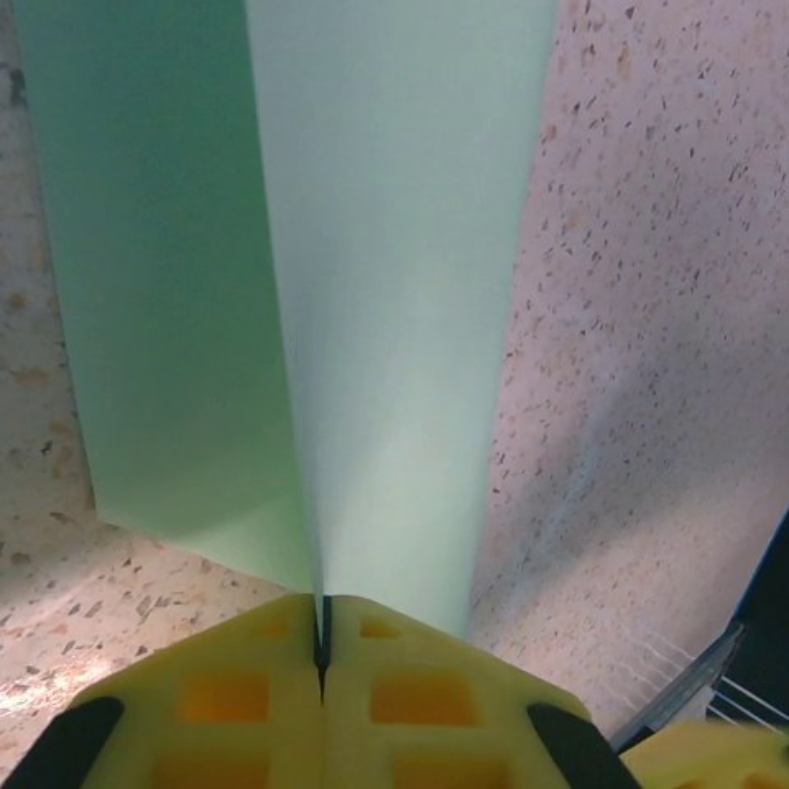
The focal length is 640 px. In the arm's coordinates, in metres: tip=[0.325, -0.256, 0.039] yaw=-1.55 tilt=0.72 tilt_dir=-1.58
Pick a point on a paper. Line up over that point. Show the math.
Paper: pixel (393, 110)
Spot straight below the gripper: (269, 579)
Offset right in the image ≈ 0.036 m
Offset up in the image ≈ 0.066 m
Image right, in the arm's axes = (cos(yaw), sin(yaw)) = (cos(-1.55), sin(-1.55)) = (0.021, -1.000)
Image up, in the arm's axes = (-sin(yaw), cos(yaw)) = (1.000, 0.021)
Move = offset right × image right + offset up × image up = 0.036 × (0.021, -1.000) + 0.066 × (1.000, 0.021) = (0.067, -0.035) m
New position = tip + move = (0.325, -0.256) + (0.067, -0.035) = (0.392, -0.291) m
Distance to move = √(0.067² + (-0.035)²) = 0.076 m
Already lined up (within 0.02 m)? 0.076 ≥ 0.02, so no
